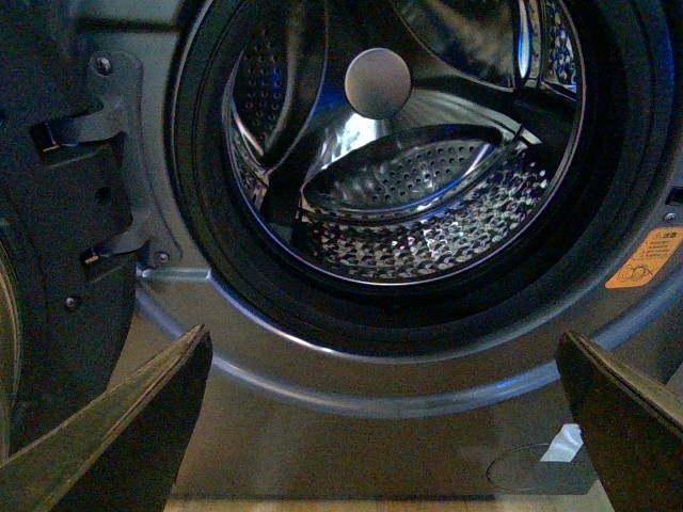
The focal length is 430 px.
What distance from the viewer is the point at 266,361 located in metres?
0.417

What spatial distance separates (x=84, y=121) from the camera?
0.849 feet

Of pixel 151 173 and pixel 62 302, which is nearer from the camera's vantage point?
pixel 62 302

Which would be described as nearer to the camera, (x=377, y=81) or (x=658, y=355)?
(x=658, y=355)

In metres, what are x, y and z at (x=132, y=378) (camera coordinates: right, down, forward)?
(-0.038, 0.021, 0.077)

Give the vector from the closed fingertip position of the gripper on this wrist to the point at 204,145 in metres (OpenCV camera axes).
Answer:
(-0.107, -0.101, 0.200)

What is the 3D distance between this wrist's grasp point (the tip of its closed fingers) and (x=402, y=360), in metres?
0.338

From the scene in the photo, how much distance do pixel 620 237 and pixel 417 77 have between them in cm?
45.9

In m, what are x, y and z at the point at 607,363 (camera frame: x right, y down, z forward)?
(0.052, 0.020, 0.083)

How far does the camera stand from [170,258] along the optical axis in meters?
0.349

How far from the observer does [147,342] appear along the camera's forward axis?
0.387 m

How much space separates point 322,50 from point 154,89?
0.451 metres

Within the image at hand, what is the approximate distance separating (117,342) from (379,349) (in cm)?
23.5

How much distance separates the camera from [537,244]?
0.417 m

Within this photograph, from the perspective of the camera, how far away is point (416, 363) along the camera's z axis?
42.5 cm

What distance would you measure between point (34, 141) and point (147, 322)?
182 millimetres

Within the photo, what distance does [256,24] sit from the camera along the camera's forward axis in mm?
270

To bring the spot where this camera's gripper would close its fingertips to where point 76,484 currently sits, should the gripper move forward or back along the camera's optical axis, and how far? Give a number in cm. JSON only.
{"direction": "back", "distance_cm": 4.5}

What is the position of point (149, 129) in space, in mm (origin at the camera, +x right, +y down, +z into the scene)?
(-131, -91, 290)

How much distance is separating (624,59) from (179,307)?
384 mm

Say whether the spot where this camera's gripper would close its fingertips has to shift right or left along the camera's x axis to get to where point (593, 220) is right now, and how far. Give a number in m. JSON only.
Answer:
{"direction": "right", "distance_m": 0.201}

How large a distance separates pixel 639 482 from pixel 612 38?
0.297 metres

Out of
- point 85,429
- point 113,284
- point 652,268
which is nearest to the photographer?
point 85,429

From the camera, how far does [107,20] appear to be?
248mm

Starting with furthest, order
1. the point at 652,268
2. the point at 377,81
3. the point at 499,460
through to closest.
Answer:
the point at 377,81
the point at 499,460
the point at 652,268

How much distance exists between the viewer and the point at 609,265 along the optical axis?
36.3 centimetres

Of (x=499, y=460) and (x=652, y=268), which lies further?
(x=499, y=460)
